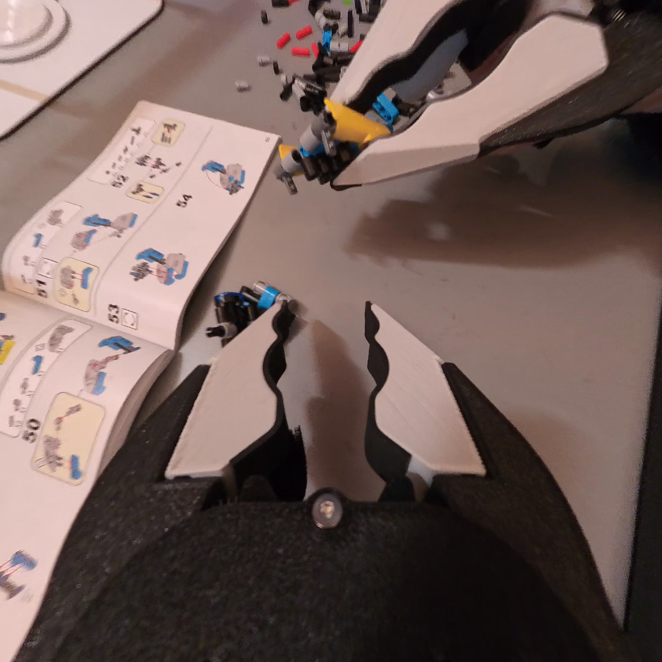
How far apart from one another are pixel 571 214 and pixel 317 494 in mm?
255

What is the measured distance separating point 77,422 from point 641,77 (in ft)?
0.901

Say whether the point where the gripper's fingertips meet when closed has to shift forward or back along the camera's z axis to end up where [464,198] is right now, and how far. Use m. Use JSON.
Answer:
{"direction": "forward", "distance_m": 0.052}

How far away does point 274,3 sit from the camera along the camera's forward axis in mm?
262

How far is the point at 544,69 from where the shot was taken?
0.097 meters

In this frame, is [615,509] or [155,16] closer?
[615,509]

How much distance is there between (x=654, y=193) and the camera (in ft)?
0.667

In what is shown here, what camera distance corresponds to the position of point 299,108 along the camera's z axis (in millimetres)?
231

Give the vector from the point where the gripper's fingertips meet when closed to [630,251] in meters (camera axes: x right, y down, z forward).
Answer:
(0.206, -0.040, 0.039)

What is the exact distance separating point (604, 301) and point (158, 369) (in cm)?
28.6

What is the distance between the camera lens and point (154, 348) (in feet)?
0.546

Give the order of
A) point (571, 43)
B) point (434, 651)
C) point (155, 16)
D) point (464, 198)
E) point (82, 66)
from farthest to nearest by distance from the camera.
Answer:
1. point (155, 16)
2. point (82, 66)
3. point (464, 198)
4. point (571, 43)
5. point (434, 651)

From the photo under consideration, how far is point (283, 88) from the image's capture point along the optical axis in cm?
23.7

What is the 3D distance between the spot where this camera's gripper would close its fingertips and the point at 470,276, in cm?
10.3

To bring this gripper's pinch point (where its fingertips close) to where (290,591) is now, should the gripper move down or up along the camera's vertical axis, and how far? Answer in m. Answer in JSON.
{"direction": "down", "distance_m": 0.054}

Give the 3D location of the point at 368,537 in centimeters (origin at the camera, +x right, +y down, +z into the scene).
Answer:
(0.6, 3.6, 4.8)

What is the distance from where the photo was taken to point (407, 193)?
0.207 meters

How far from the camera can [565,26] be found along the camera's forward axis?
9.2 cm

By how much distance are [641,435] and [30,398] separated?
13.39 inches

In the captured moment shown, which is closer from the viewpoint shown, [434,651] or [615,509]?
[434,651]

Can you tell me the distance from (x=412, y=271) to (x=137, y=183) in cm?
21.2

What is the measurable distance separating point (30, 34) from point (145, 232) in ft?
0.791

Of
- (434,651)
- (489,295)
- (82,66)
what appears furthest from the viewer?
(82,66)

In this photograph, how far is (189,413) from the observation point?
0.246ft

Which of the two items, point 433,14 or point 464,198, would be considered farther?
point 464,198

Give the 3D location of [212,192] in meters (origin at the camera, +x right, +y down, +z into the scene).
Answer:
(-0.087, -0.103, 0.205)

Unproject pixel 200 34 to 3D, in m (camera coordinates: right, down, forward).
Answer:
(-0.121, -0.273, 0.256)
